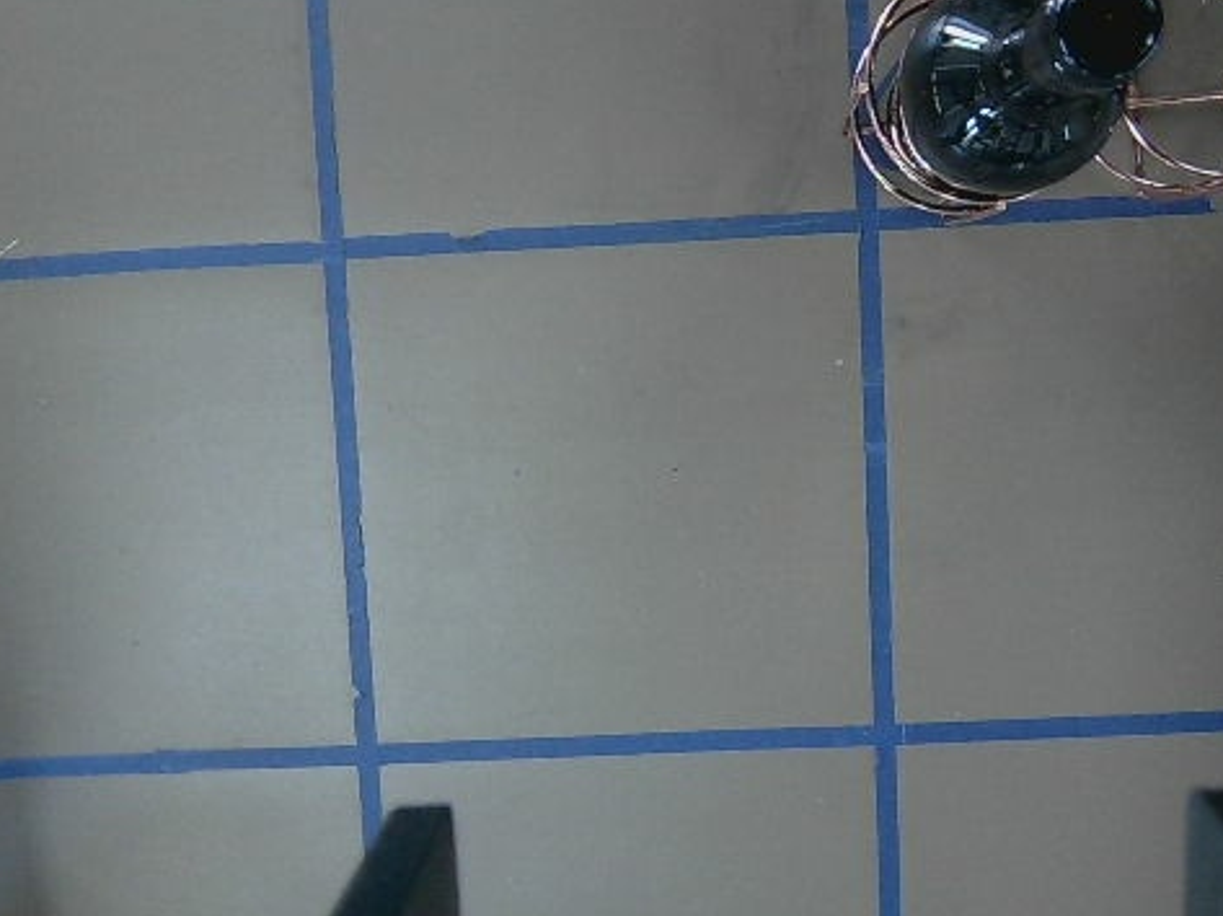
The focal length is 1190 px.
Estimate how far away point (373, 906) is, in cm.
11.8
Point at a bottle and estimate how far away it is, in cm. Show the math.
Location: (1009, 94)
Opposite edges: (922, 21), (1119, 119)
Size in pixels = √((1119 − 922)² + (119 − 21)²) = 220 px
Real size ≈ 7.0 cm
Depth = focal length × real size ÷ size in pixels = 1190 × 7.0 ÷ 220 = 37.9 cm
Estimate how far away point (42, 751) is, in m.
0.57
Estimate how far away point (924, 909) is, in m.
0.57
